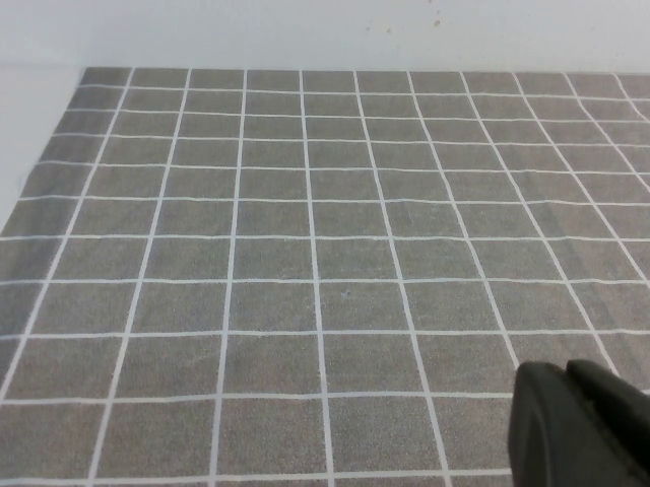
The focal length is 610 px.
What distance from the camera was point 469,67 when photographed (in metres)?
0.578

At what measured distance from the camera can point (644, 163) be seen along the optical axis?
46.9 cm

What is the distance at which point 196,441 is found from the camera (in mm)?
269

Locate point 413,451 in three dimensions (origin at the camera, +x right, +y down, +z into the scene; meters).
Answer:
(0.041, 0.088, 0.271)

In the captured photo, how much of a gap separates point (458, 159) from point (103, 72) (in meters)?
0.317

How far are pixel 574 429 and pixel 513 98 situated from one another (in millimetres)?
501

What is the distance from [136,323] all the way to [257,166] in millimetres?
163

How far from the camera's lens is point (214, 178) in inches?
16.73

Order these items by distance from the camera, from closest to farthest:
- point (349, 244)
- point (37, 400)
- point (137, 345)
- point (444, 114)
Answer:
point (37, 400) < point (137, 345) < point (349, 244) < point (444, 114)

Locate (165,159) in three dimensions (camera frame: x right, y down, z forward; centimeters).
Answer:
(-11.2, -6.6, 44.0)

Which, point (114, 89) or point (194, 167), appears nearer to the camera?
point (194, 167)

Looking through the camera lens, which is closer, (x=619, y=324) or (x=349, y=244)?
(x=619, y=324)

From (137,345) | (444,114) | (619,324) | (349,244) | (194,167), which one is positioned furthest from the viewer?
(444,114)

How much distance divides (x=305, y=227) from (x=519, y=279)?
0.133 m

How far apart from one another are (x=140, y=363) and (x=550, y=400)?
24.1 cm

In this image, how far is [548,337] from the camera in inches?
12.87

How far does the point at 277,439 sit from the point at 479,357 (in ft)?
0.369

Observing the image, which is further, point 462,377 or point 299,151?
point 299,151

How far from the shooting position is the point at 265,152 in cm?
45.4

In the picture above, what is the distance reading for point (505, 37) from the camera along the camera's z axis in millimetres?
562

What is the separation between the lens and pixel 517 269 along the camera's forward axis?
36.8 cm

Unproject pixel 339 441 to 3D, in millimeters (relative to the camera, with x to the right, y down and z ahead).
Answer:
(8, 84, 272)

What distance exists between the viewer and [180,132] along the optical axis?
470 mm
